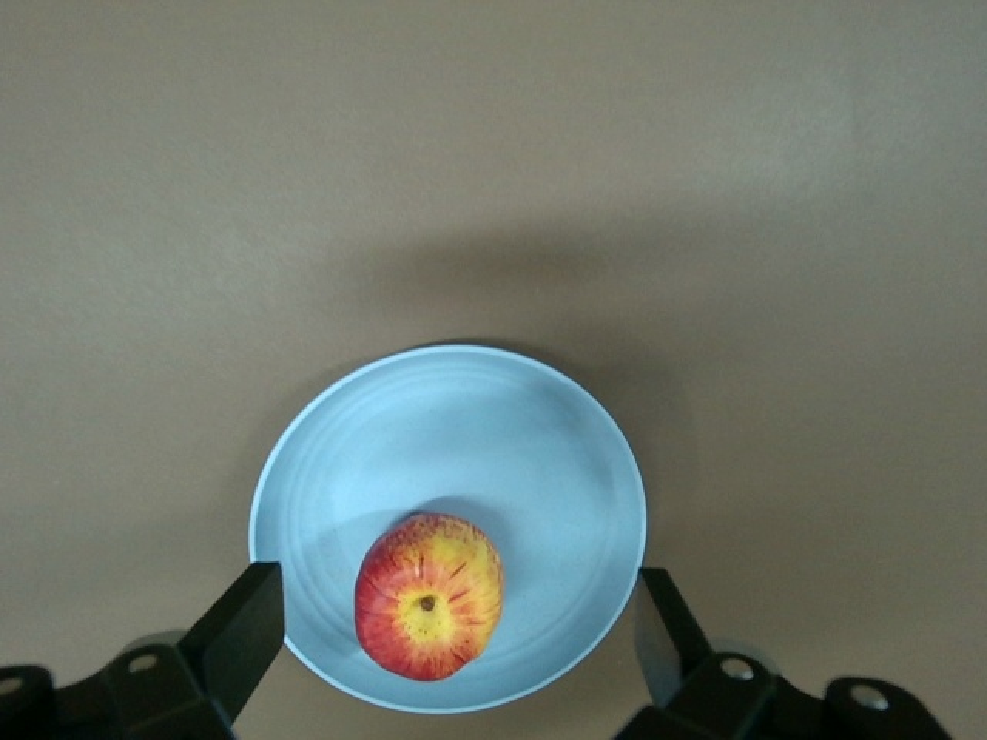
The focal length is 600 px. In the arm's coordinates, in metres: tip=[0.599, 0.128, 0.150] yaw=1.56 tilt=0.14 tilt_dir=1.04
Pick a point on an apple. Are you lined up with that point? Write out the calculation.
Apple: pixel (429, 581)
Going straight down, the gripper lands at: (443, 451)
Gap right in the image ≈ -0.009 m
Gap up in the image ≈ -0.043 m
Image right, in the arm's axes = (cos(yaw), sin(yaw)) = (cos(1.56), sin(1.56)) = (0.011, 1.000)
Image up, in the arm's axes = (-sin(yaw), cos(yaw)) = (-1.000, 0.011)
Move = gap right × image right + gap up × image up = -0.009 × (0.011, 1.000) + (-0.043) × (-1.000, 0.011) = (0.043, -0.009) m
Goal = tip + move = (0.599, 0.128) + (0.043, -0.009) = (0.642, 0.119) m
Distance to move = √(0.043² + (-0.009)²) = 0.044 m
Lined up (within 0.02 m)? 0.044 ≥ 0.02, so no
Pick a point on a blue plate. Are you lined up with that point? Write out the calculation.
Blue plate: pixel (481, 435)
Going straight down, the gripper lands at: (443, 451)
Gap right in the image ≈ 0.021 m
Gap up in the image ≈ 0.007 m
Image right, in the arm's axes = (cos(yaw), sin(yaw)) = (cos(1.56), sin(1.56)) = (0.011, 1.000)
Image up, in the arm's axes = (-sin(yaw), cos(yaw)) = (-1.000, 0.011)
Move = gap right × image right + gap up × image up = 0.021 × (0.011, 1.000) + 0.007 × (-1.000, 0.011) = (-0.007, 0.021) m
Goal = tip + move = (0.599, 0.128) + (-0.007, 0.021) = (0.592, 0.149) m
Distance to move = √((-0.007)² + 0.021²) = 0.022 m
Lined up (within 0.02 m)? 0.022 ≥ 0.02, so no
